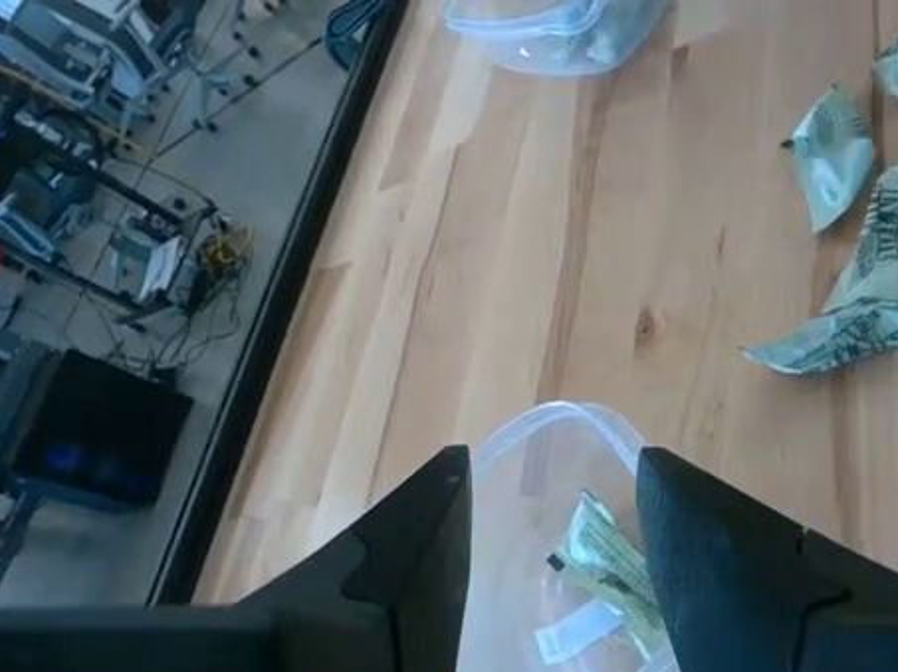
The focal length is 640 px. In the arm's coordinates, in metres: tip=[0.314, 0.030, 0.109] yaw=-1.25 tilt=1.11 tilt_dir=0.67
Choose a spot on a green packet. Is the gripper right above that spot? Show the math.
Green packet: at (595, 561)
Going straight down, the gripper lands at: (755, 621)
Gap right in the picture ≈ -0.046 m
Gap up in the picture ≈ 0.026 m
Picture right, in the arm's axes = (cos(yaw), sin(yaw)) = (cos(-1.25), sin(-1.25)) = (0.315, -0.949)
Picture up, in the arm's axes = (-sin(yaw), cos(yaw)) = (0.949, 0.315)
Move = gap right × picture right + gap up × picture up = -0.046 × (0.315, -0.949) + 0.026 × (0.949, 0.315) = (0.010, 0.052) m
Target = tip + move = (0.314, 0.030) + (0.010, 0.052) = (0.324, 0.082) m
Distance to move = √(0.010² + 0.052²) = 0.053 m
Lined up (within 0.02 m)? 0.053 ≥ 0.02, so no
